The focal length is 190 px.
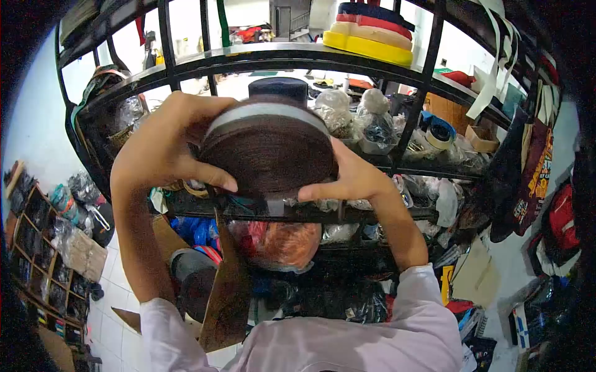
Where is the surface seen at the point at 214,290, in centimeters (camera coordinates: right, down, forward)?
(-36.7, 43.3, 72.9)

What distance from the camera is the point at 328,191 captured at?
22.1 cm

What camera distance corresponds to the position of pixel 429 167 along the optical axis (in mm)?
511

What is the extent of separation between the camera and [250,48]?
1.419 ft

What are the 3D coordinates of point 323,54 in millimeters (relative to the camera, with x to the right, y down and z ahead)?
(72, -373, 404)

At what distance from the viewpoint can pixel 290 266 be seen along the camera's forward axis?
789 millimetres

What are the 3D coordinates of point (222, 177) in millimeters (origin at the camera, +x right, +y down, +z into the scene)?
(-69, -17, 171)

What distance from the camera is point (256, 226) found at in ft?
2.374

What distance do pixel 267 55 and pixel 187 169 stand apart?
0.504 metres

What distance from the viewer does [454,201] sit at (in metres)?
0.589

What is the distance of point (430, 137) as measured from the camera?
1.624 feet

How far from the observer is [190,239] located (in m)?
0.703

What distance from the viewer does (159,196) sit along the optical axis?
0.677 meters
